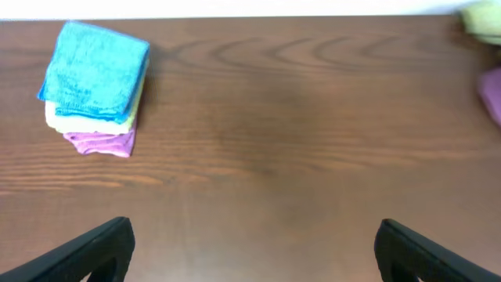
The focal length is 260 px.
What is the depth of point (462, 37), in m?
0.584
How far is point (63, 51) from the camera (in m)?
0.361
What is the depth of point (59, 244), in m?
0.356
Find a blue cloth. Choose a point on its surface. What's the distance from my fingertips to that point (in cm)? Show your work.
Where the fingertips would meet: at (249, 231), depth ≈ 9.5 cm
Blue cloth: at (98, 63), depth ≈ 36.7 cm
Forward = object depth - fingertip depth = 36.7 - 9.5 = 27.2 cm
Right of the fingertips ≈ -22.4 cm
Down from the fingertips ≈ -14.8 cm
Total distance = √(forward² + right² + down²) = √(27.2² + (-22.4)² + (-14.8)²) = 38.2 cm
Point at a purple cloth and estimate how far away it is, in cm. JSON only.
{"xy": [96, 142], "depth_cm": 38.7}
